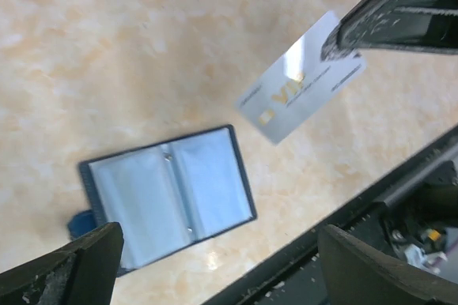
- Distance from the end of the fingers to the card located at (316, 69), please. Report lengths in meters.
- ~0.148 meters
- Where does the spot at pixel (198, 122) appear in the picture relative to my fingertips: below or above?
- above
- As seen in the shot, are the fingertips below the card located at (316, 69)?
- yes
